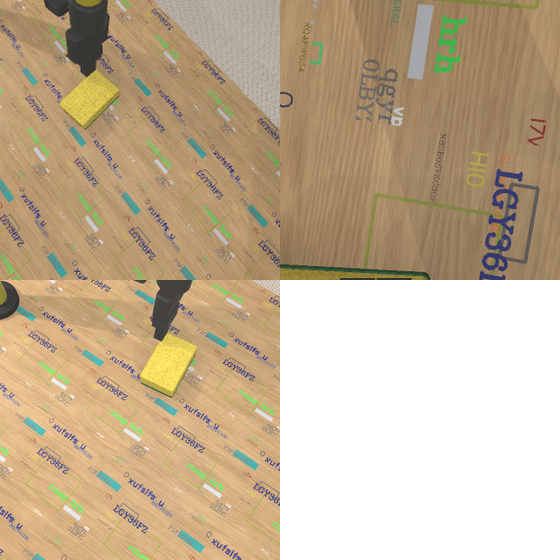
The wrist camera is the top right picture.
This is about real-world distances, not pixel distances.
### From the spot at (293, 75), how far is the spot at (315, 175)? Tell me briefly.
Approximately 5.6 centimetres.

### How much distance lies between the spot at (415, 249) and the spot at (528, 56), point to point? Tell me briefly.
Around 11.3 centimetres.

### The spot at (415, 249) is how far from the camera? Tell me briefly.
Maybe 17.5 centimetres.

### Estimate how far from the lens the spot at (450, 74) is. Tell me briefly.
Somewhere near 17.9 centimetres.

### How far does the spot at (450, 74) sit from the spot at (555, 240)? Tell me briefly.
About 9.8 centimetres apart.

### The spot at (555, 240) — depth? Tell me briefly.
I'd say 16.8 centimetres.

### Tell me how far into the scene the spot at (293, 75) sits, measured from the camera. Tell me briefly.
The spot at (293, 75) sits about 18.9 centimetres away.

